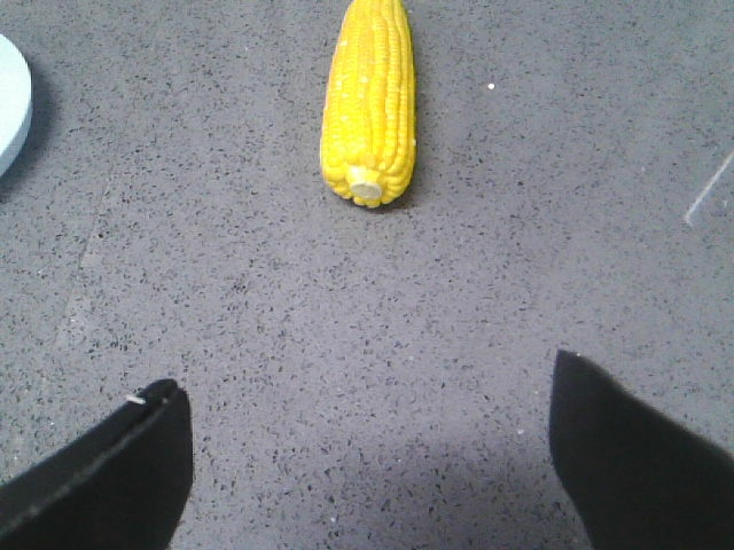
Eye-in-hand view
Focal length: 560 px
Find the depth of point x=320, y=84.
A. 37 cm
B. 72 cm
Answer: A. 37 cm
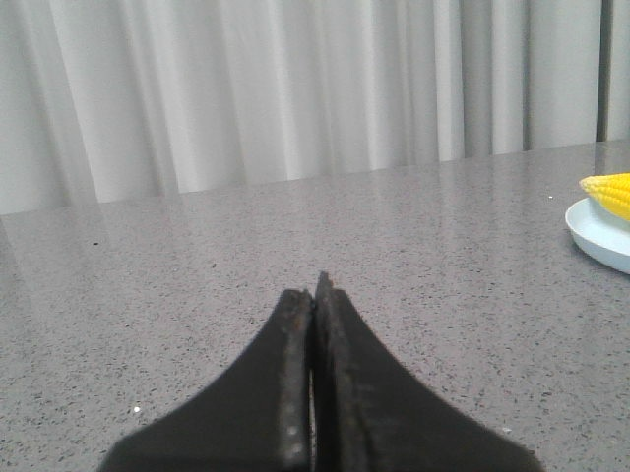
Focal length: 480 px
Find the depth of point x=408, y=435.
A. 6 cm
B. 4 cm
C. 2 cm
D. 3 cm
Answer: A. 6 cm
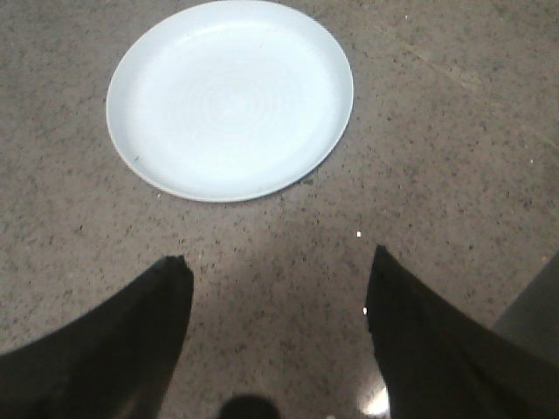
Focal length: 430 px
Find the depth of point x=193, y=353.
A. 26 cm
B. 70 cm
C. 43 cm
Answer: A. 26 cm
